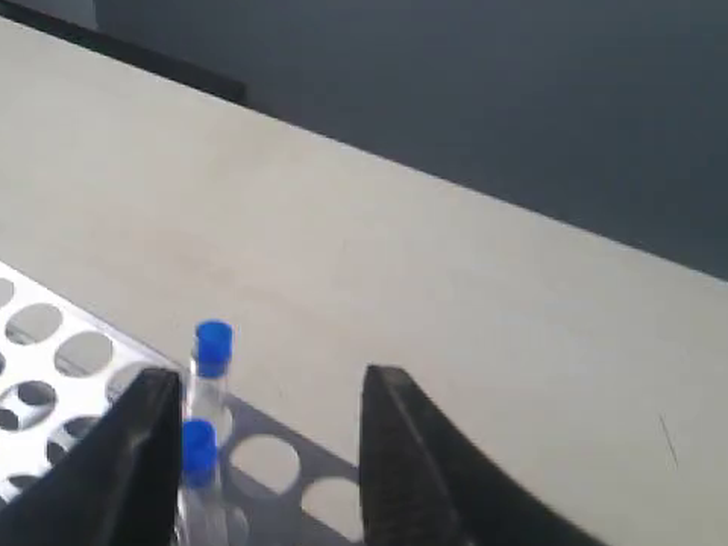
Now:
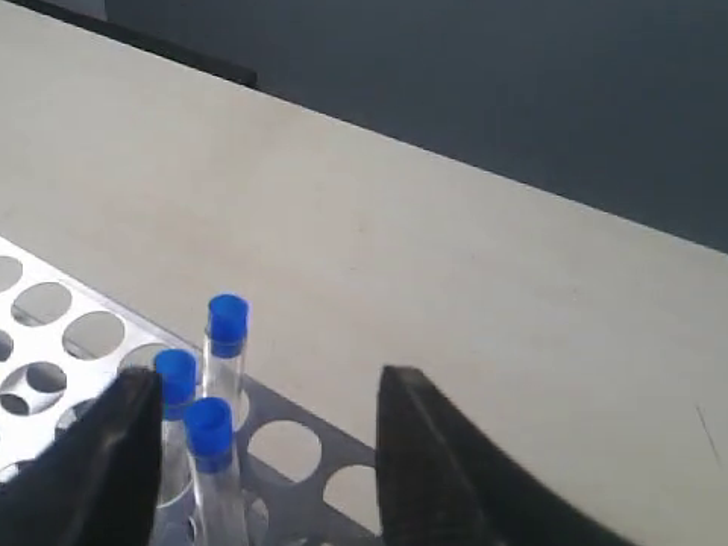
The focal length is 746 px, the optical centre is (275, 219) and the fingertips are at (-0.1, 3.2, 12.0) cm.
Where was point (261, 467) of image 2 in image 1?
[242, 480]
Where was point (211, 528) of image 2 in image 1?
[194, 538]
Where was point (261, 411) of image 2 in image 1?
[243, 426]
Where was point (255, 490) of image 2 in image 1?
[236, 502]
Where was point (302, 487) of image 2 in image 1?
[281, 498]
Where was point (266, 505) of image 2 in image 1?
[246, 515]
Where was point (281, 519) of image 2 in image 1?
[260, 527]
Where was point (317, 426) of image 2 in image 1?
[296, 441]
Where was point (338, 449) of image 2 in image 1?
[315, 462]
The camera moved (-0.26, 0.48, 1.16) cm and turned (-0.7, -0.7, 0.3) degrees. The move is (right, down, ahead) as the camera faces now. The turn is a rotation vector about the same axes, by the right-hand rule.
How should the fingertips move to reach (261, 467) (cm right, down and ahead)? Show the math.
Match in image 1: (242, 480)
Lens distortion: small
Corrected for the turn = (242, 480) rotated by (0.7, 0.7, -0.3) degrees = (253, 470)
Disparity in x = 253 - 261 = -8 px, too small to triangulate
Depth ≈ 21.8 cm
Right of the camera = (x - centre x) × depth / focal length = (261 - 275) × 21.8 / 746 = -0.4 cm
Down from the camera = (y - centre y) × depth / focal length = (467 - 219) × 21.8 / 746 = 7.2 cm
Offset = (right, down, depth) - fingertips = (-0.4, 7.2, 21.8) - (-0.1, 3.2, 12.0) = (-0.3, 4.0, 9.8) cm
Between the fingers? no
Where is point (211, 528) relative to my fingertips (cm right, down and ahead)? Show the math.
Match in image 1: (194, 538)
Lens distortion: small
Corrected for the turn = (194, 538) rotated by (0.7, 0.7, -0.3) degrees = (205, 527)
Disparity in x = 205 - 211 = -6 px, too small to triangulate
Depth ≈ 19.4 cm
Right of the camera = (x - centre x) × depth / focal length = (211 - 275) × 19.4 / 746 = -1.7 cm
Down from the camera = (y - centre y) × depth / focal length = (528 - 219) × 19.4 / 746 = 8.0 cm
Offset = (right, down, depth) - fingertips = (-1.7, 8.0, 19.4) - (-0.1, 3.2, 12.0) = (-1.6, 4.8, 7.4) cm
Between the fingers? no
